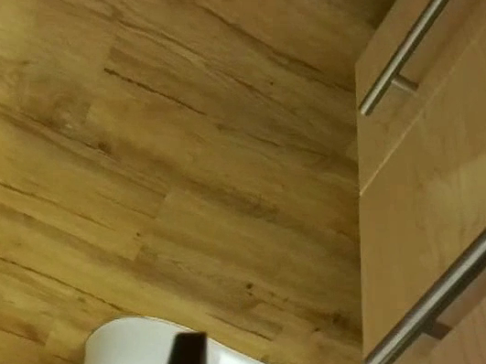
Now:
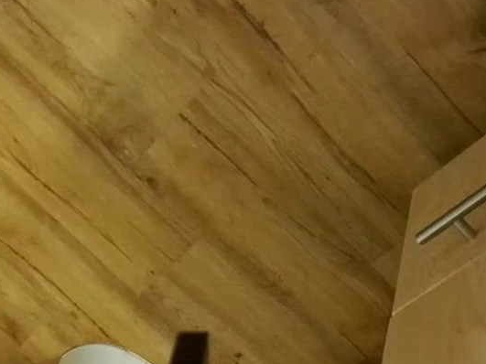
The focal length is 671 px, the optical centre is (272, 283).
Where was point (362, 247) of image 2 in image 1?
[330, 140]
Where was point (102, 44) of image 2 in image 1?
[2, 25]
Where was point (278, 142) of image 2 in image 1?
[210, 63]
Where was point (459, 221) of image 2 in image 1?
[397, 78]
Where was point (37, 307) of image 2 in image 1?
[45, 305]
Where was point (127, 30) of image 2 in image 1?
[21, 1]
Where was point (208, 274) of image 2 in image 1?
[191, 219]
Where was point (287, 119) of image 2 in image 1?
[211, 36]
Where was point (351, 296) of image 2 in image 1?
[335, 193]
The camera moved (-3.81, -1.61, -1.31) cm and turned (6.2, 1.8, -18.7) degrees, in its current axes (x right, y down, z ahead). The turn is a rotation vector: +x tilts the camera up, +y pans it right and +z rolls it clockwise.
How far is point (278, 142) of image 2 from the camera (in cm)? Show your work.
Same point in image 1: (210, 63)
Lens distortion: small
Without the rotation = (210, 63) rotated by (-6.2, -1.8, 18.7) degrees = (252, 128)
Shift in x = 252 - 278 = -26 px
Pixels from centre = 252 - 272 = -20 px
Depth = (focal length * move right - pixels from centre * move ahead) / shift = (671 * (-3.81) - (-20) * (-1.31)) / (-26) = (-2556.51 - 26.2) / (-26) = -2582.71 / (-26) = 99.3 cm
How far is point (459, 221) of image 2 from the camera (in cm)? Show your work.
Same point in image 1: (397, 78)
Lens distortion: small
Without the rotation = (397, 78) rotated by (-6.2, -1.8, 18.7) degrees = (419, 200)
Shift in x = 419 - 459 = -40 px
Pixels from centre = 419 - 272 = 147 px
Depth = (focal length * move right - pixels from centre * move ahead) / shift = (671 * (-3.81) - 147 * (-1.31)) / (-40) = (-2556.51 - (-192.57)) / (-40) = -2363.94 / (-40) = 59.1 cm
